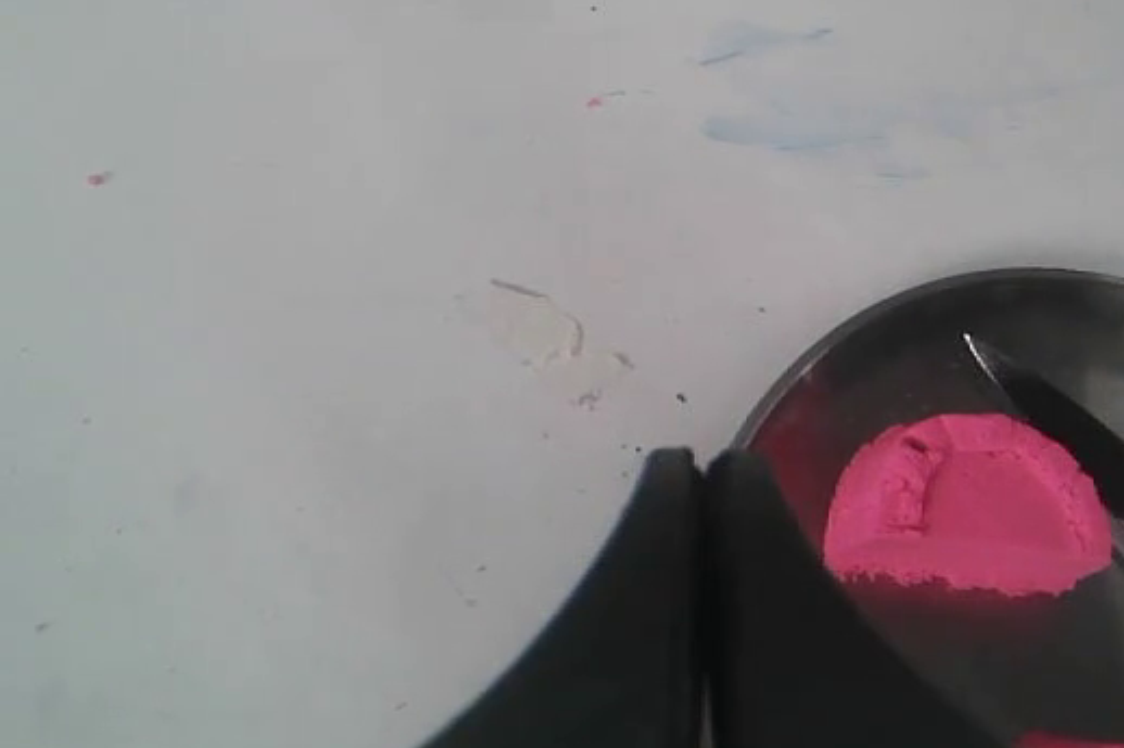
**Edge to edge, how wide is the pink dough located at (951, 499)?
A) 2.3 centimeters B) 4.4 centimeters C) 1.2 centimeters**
B

